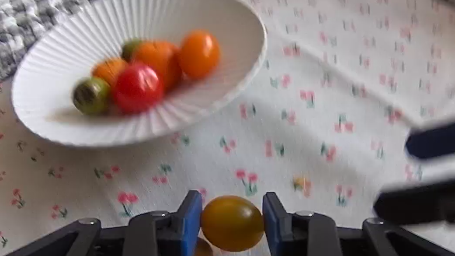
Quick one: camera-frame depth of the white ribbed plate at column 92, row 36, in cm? 29.3 cm
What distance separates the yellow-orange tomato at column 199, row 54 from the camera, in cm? 23.3 cm
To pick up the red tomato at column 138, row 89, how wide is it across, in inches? 1.3 in
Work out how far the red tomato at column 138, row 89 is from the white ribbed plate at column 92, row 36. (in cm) 13.0 cm
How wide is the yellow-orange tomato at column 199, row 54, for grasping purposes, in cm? 3.5 cm
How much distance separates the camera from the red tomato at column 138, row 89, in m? 0.209 m
